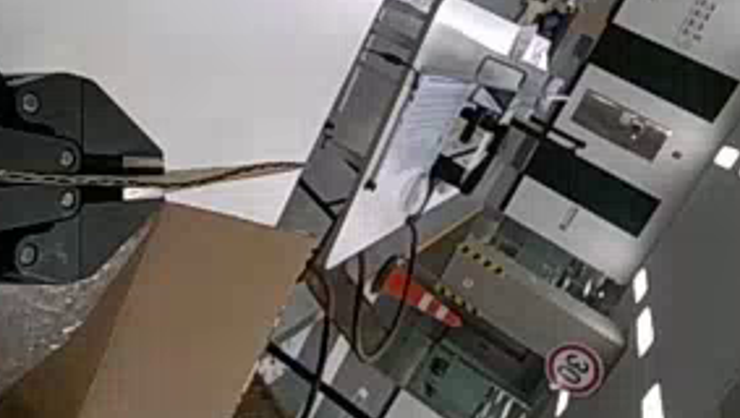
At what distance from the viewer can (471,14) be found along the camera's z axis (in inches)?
43.38

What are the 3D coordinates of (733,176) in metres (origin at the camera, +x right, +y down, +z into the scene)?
(4.649, -0.416, 7.015)

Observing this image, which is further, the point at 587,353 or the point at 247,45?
the point at 587,353

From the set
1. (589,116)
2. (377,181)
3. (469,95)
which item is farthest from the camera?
(589,116)

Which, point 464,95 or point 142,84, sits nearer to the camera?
point 142,84

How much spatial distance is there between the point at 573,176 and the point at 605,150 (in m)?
0.648

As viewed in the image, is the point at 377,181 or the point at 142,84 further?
the point at 377,181

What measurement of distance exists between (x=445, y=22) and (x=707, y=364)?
15.589 ft

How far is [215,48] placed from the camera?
0.369 metres

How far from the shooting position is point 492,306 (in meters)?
8.073

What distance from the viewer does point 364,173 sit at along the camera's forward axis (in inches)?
42.03

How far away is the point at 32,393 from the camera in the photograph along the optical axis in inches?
10.63

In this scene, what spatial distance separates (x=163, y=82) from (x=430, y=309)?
15.453 ft

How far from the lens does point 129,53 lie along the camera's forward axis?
312 mm

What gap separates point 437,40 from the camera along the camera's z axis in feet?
3.359

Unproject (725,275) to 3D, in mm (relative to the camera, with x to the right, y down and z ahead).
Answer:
(3445, 648, 5366)

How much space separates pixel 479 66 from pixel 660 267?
25.686 feet

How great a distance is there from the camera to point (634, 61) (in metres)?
8.583

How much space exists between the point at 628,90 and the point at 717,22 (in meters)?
1.544

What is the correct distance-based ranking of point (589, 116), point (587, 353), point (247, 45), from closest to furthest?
1. point (247, 45)
2. point (587, 353)
3. point (589, 116)

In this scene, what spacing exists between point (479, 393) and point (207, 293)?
8.937m

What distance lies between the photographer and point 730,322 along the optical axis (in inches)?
182.32

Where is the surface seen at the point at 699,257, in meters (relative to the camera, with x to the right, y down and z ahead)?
(3.871, 0.569, 6.515)
